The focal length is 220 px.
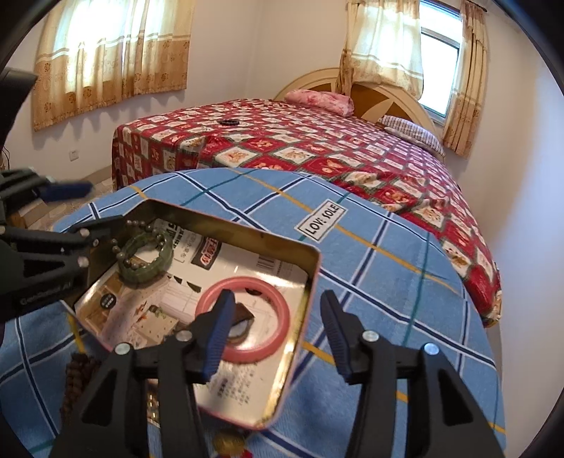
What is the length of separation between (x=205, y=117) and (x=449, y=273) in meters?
1.036

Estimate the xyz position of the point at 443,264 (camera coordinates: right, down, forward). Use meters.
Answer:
(0.244, 0.035, 0.242)

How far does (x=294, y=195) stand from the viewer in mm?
319

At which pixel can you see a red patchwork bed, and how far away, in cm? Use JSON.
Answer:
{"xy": [317, 148], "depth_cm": 55.5}

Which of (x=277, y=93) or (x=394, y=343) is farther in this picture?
(x=277, y=93)

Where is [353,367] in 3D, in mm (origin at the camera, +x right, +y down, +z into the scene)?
(27, 44, 62)

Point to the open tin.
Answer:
(310, 268)

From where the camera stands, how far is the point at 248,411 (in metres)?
0.115

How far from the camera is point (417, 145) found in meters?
1.367

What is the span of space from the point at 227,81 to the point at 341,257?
267.0cm

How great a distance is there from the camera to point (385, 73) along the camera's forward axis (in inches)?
54.77

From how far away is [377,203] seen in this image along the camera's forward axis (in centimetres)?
36.8

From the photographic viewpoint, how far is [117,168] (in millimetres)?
934

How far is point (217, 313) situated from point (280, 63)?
2778 mm

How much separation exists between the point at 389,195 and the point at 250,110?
1063mm

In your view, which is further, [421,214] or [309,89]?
[309,89]

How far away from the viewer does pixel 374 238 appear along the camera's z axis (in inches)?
10.73

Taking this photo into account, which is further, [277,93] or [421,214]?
[277,93]

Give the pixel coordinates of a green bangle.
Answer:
[148,261]

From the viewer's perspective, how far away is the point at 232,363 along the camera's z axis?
143 millimetres
